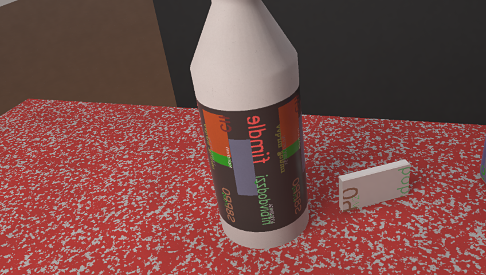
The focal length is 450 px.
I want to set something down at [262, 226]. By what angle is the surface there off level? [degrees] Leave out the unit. 90
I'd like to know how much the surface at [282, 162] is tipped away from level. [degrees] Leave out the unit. 90
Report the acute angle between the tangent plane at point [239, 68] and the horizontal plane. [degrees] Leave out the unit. 62
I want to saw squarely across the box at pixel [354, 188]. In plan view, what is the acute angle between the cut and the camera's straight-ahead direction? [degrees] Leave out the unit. 13
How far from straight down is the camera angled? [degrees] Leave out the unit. 60
